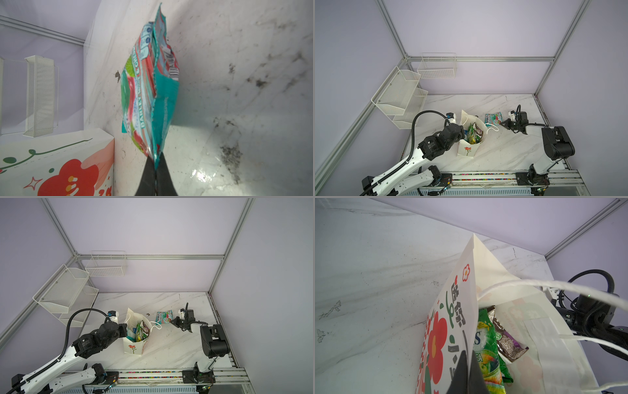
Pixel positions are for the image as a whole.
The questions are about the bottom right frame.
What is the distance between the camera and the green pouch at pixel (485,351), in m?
Roughly 0.175 meters.
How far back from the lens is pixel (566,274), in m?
It's 0.666 meters away.
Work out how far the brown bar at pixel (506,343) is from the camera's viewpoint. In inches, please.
The camera is 8.3 inches from the brown bar at pixel (506,343).
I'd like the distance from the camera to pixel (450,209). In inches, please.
19.8 inches.
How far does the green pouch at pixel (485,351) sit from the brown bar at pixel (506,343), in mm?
That's roughly 56 millimeters.
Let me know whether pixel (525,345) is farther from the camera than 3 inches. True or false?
True.
